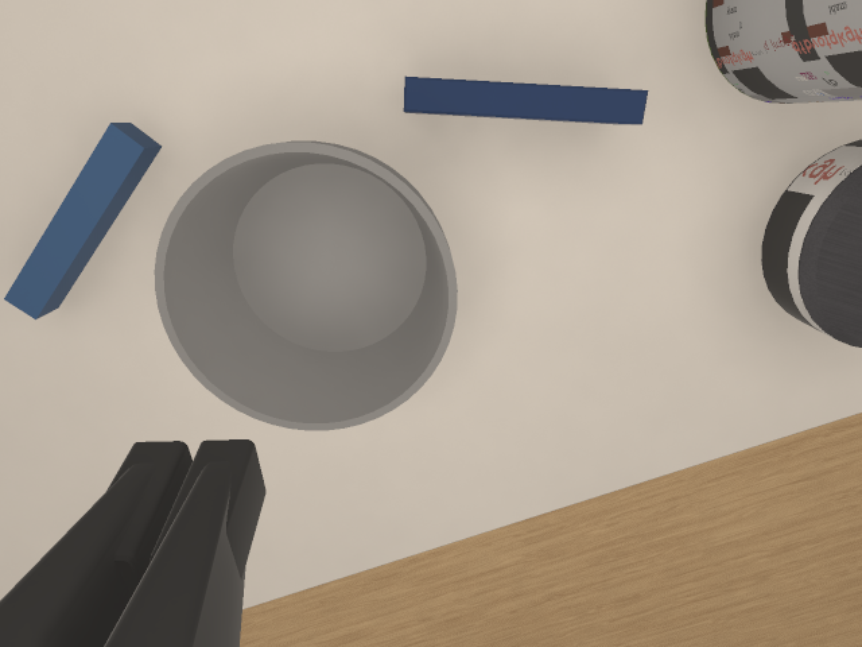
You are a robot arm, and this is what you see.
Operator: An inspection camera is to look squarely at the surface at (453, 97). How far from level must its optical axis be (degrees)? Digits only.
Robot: 90
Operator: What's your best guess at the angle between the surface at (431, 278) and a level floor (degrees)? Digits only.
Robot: 74
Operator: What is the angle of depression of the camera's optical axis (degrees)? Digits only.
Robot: 70
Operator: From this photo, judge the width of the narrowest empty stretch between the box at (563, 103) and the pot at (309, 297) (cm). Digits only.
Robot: 1.9
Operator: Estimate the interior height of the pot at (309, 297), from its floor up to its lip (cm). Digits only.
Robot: 5.4
